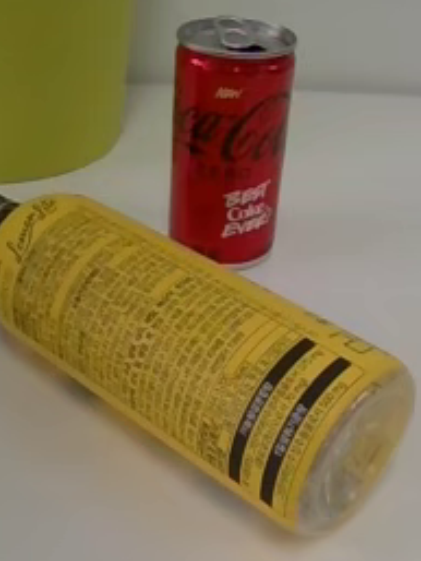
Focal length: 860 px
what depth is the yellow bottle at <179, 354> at 270 millimetres.
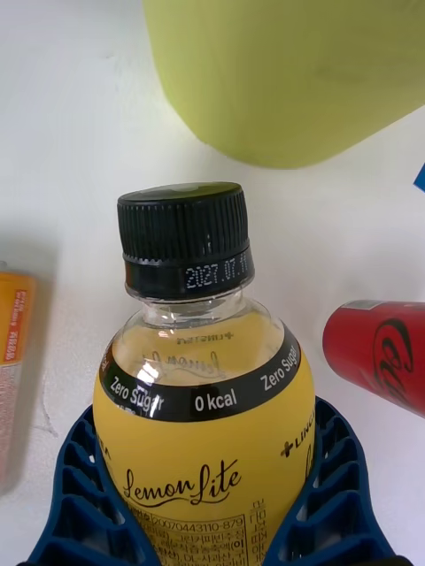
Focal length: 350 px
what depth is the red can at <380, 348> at 158 millimetres.
